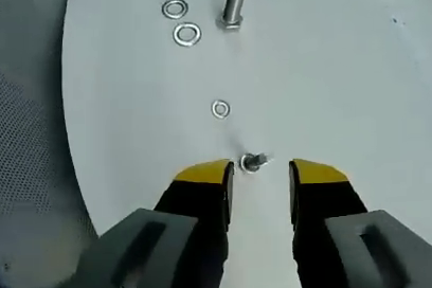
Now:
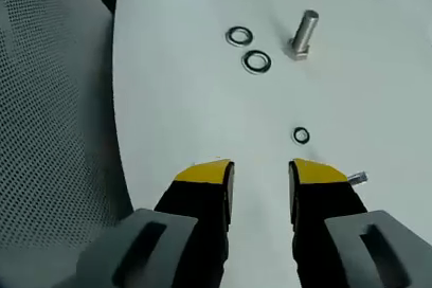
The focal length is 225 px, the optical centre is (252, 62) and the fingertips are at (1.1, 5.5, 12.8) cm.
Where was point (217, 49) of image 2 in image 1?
[151, 22]
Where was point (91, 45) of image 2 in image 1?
[45, 23]
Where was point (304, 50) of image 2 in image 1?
[235, 22]
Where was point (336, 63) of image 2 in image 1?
[270, 36]
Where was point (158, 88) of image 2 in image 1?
[96, 62]
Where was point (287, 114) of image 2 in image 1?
[209, 88]
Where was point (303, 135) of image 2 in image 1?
[223, 108]
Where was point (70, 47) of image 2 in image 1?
[24, 28]
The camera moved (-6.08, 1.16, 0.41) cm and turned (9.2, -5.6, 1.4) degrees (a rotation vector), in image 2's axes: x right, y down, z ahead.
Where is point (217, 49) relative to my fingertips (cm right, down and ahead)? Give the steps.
Match in image 1: (151, 22)
Lens distortion: too large to triangulate
Depth by eye ≈ 28.2 cm
Right of the camera = (x - centre x) · depth / focal length = (217 - 252) · 28.2 / 225 = -4.4 cm
Down from the camera = (y - centre y) · depth / focal length = (49 - 62) · 28.2 / 225 = -1.6 cm
Offset = (right, down, depth) - fingertips = (-4.4, -1.6, 28.2) - (1.1, 5.5, 12.8) = (-5.5, -7.1, 15.4) cm
Between the fingers? no
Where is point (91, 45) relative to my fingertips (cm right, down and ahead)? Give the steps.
Match in image 1: (45, 23)
Lens distortion: too large to triangulate
Depth by eye ≈ 24.1 cm
Right of the camera ≈ -21.4 cm
Down from the camera ≈ -2.3 cm
Offset = (right, down, depth) - fingertips = (-21.4, -2.3, 24.1) - (1.1, 5.5, 12.8) = (-22.5, -7.8, 11.3) cm
Between the fingers? no
